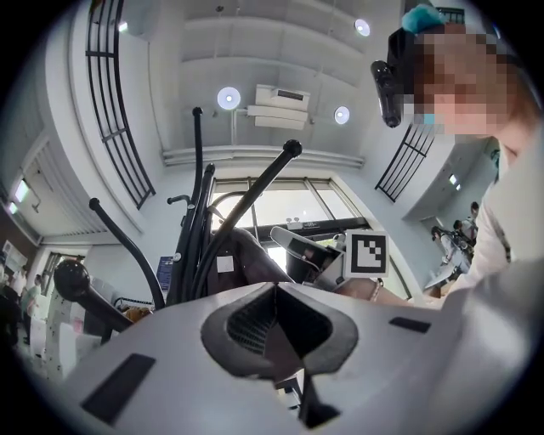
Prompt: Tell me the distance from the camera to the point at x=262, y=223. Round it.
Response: 2.4 m

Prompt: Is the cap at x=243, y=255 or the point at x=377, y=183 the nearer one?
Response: the cap at x=243, y=255

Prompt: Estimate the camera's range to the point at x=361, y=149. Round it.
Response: 3.8 m

